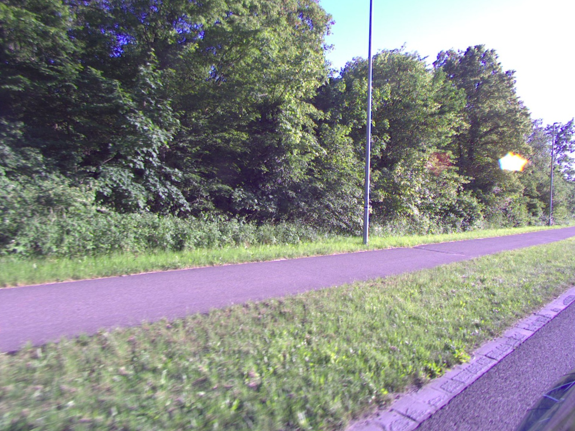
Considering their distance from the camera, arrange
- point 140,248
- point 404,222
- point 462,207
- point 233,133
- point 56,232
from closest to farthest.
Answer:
1. point 56,232
2. point 140,248
3. point 233,133
4. point 404,222
5. point 462,207

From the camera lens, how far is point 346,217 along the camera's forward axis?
48.7ft

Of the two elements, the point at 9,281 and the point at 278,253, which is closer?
the point at 9,281

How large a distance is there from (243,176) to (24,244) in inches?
323

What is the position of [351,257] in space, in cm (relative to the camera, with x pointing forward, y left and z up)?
(1100, -183, -117)

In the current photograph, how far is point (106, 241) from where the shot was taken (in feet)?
26.2

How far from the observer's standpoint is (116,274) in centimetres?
691

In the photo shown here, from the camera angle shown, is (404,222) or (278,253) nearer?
(278,253)

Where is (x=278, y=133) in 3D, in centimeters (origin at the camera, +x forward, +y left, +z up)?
(1189, 30, 253)

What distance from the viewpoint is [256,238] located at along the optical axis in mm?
11629

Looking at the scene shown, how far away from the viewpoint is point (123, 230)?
8.63 metres

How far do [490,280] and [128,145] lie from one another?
30.8 feet

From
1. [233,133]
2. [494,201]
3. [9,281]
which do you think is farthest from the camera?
[494,201]

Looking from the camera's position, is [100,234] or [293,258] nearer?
[100,234]

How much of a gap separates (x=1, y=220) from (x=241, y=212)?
783 cm

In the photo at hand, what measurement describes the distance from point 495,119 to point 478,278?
81.9 feet

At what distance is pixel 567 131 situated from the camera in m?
65.4

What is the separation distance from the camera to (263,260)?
31.4 ft

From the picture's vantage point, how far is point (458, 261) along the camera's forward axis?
1152 centimetres

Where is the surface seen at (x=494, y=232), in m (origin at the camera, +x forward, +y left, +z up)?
(23.56, -12.43, -0.98)

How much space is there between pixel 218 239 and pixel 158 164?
2.72 metres

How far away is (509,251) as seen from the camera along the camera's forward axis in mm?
14234

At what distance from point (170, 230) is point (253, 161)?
163 inches
